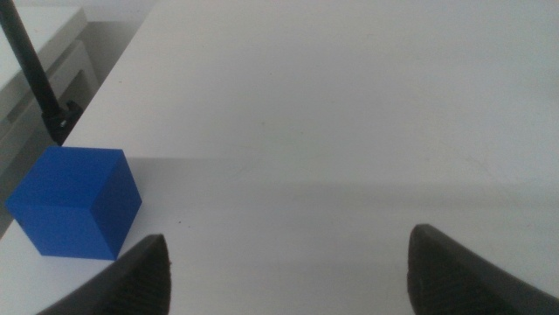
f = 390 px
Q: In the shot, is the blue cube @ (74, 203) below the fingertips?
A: No.
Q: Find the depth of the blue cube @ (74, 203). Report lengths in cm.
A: Depth: 21.1 centimetres.
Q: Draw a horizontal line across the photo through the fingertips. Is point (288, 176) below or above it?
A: Point (288, 176) appears above the fingertips in the photo.
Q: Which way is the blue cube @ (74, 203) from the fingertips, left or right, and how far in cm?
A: Looks like 11.4 centimetres left.
